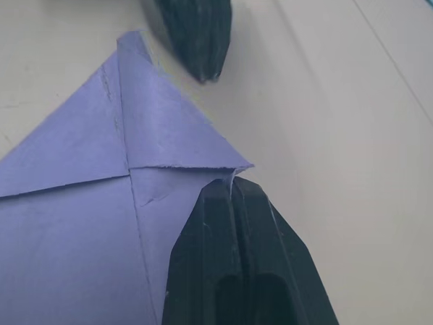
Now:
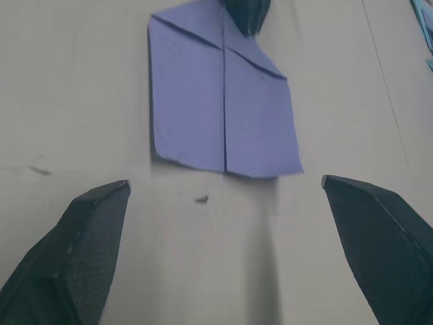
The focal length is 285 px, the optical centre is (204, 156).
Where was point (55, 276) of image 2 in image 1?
on the gripper
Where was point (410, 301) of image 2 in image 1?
on the gripper
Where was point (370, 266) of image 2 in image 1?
on the gripper
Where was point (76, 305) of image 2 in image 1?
on the gripper
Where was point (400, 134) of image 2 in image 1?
out of view
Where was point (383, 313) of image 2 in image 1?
on the gripper
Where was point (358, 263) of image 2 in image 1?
on the gripper
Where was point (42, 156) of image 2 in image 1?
out of view
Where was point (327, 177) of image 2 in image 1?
on the gripper
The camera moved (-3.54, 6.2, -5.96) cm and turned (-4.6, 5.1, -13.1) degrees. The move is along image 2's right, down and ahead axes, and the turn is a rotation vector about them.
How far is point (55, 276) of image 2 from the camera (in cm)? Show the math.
Same point in image 1: it moves with the camera, so can't triangulate
Depth ≈ 5.5 cm
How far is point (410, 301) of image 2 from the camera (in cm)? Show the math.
Same point in image 1: it moves with the camera, so can't triangulate
Depth ≈ 6.2 cm
